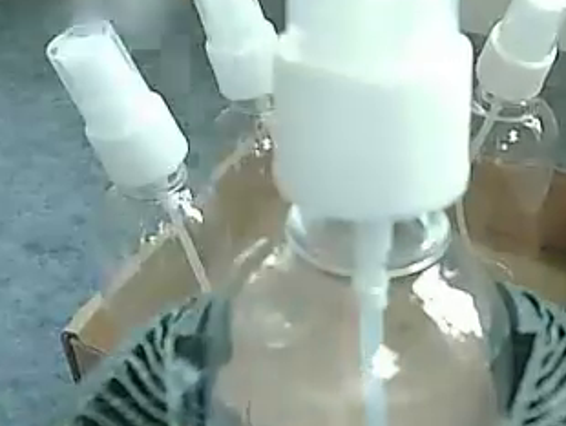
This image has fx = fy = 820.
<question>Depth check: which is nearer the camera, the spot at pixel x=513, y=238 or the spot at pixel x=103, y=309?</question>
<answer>the spot at pixel x=103, y=309</answer>
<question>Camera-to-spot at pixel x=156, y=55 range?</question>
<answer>48.3 centimeters</answer>
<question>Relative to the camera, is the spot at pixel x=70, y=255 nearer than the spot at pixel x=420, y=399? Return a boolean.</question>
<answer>false</answer>
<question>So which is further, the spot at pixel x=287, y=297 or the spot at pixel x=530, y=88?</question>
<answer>the spot at pixel x=530, y=88</answer>
